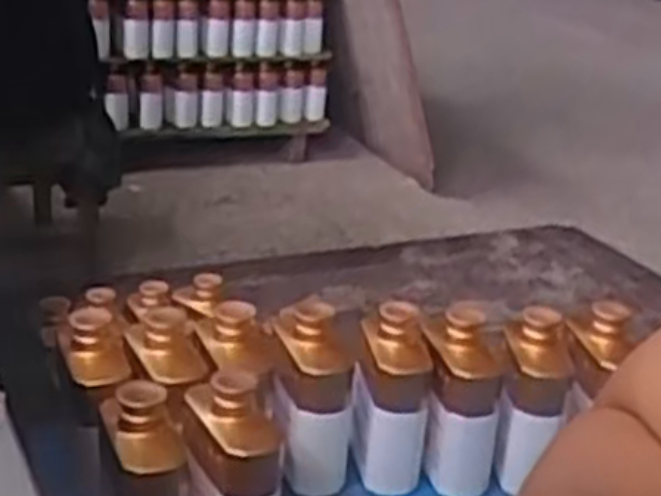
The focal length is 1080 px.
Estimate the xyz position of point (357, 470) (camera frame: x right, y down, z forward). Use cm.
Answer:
(2.7, 21.6, 105.2)

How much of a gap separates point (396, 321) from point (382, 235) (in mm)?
1506

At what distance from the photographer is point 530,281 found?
6.677 ft

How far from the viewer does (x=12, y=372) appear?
1.436 m

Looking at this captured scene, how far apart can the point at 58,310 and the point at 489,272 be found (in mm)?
892

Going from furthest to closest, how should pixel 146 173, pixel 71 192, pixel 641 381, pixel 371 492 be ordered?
pixel 146 173 → pixel 71 192 → pixel 371 492 → pixel 641 381

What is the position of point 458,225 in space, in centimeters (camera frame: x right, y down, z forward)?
(31.1, -5.6, 263.7)

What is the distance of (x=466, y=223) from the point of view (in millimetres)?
2650

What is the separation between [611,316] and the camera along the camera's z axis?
1.041 metres

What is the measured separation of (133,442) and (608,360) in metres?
0.467

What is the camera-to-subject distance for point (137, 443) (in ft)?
2.766

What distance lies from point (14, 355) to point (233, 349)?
582 millimetres

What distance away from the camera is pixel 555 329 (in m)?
1.031

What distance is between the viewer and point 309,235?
253.7cm

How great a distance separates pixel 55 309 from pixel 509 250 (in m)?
0.985

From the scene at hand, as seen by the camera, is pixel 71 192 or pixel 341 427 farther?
pixel 71 192

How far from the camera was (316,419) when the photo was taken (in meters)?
1.022

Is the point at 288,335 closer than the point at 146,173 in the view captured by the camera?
Yes

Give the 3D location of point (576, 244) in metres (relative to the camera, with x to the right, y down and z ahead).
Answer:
(0.491, -0.007, 2.163)

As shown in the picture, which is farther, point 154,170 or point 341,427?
point 154,170

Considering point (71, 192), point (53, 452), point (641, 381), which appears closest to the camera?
point (641, 381)

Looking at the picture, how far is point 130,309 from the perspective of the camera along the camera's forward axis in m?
1.523

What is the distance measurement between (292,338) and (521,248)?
47.13 inches
